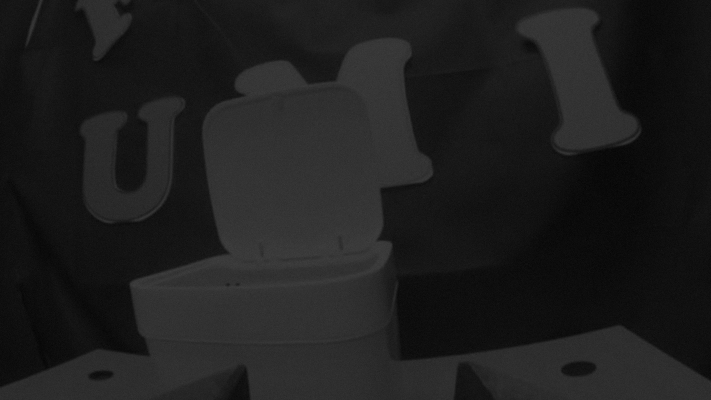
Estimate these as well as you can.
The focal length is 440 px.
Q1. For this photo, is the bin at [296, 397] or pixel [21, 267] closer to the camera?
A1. bin at [296, 397]

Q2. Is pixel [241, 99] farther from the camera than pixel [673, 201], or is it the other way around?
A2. pixel [673, 201]

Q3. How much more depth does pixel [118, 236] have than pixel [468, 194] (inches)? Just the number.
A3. 6.7

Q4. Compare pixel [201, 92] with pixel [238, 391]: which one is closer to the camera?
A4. pixel [238, 391]

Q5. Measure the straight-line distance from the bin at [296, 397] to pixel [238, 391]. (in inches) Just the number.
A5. 6.1

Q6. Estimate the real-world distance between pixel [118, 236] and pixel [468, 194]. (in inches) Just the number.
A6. 29.7

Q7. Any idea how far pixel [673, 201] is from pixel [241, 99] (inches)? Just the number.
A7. 27.8

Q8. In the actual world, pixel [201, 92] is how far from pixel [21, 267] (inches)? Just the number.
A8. 29.9

